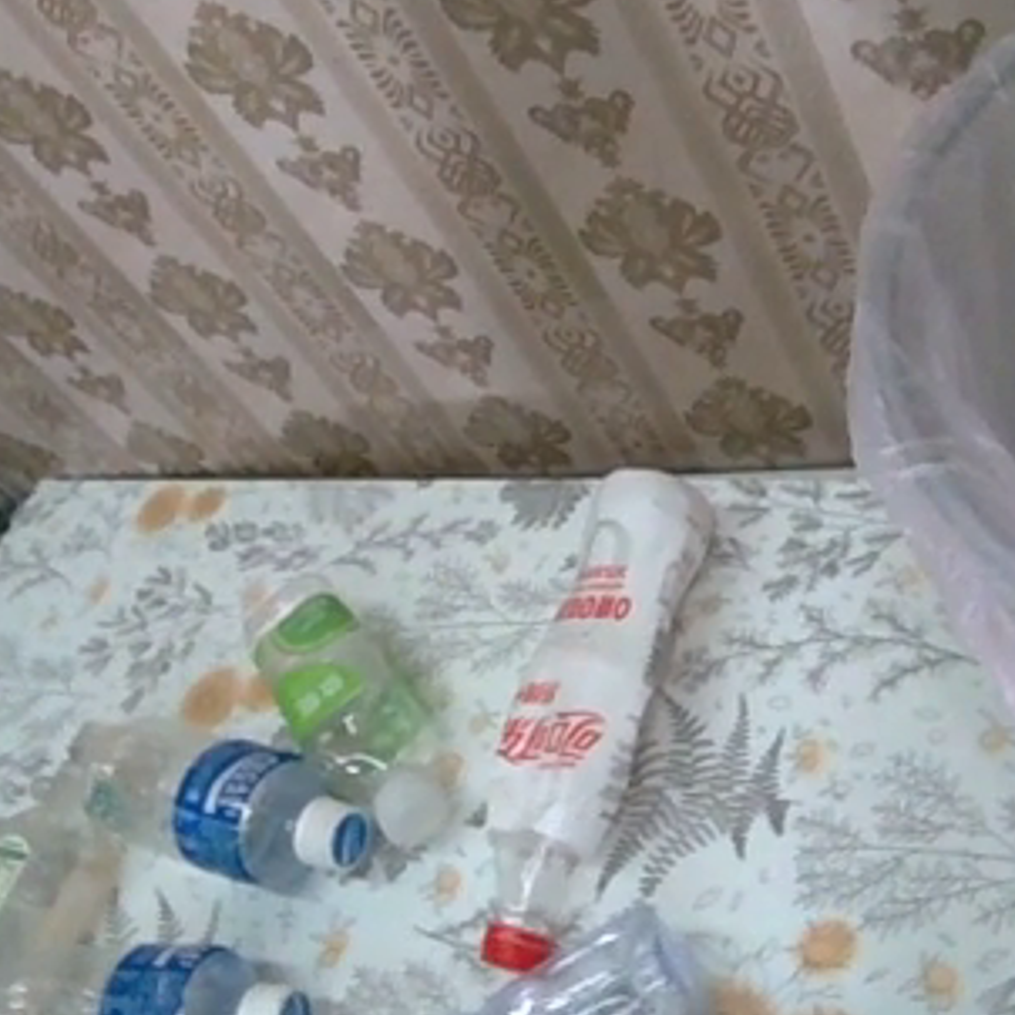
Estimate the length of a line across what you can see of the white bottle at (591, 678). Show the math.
Real size ≈ 23.2 cm
Opposite edges: (492, 964), (662, 475)
Size in pixels = √((662 − 492)² + (964 − 475)²) = 518 px
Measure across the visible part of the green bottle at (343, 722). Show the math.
Real size ≈ 5.8 cm
Opposite edges: (307, 750), (404, 678)
Size in pixels = √((404 − 307)² + (750 − 678)²) = 121 px
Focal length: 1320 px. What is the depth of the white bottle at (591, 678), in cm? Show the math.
Depth = focal length × real size ÷ size in pixels = 1320 × 23.2 ÷ 518 = 59.1 cm
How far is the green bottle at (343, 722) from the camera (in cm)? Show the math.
Depth = focal length × real size ÷ size in pixels = 1320 × 5.8 ÷ 121 = 63.3 cm
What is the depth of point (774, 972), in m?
0.520
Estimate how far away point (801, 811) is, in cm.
56.0
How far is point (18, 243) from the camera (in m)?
0.750
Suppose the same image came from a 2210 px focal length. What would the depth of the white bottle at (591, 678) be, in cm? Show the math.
Depth = focal length × real size ÷ size in pixels = 2210 × 23.2 ÷ 518 = 99.0 cm
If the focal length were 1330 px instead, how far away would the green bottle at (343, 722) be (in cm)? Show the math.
Depth = focal length × real size ÷ size in pixels = 1330 × 5.8 ÷ 121 = 63.8 cm
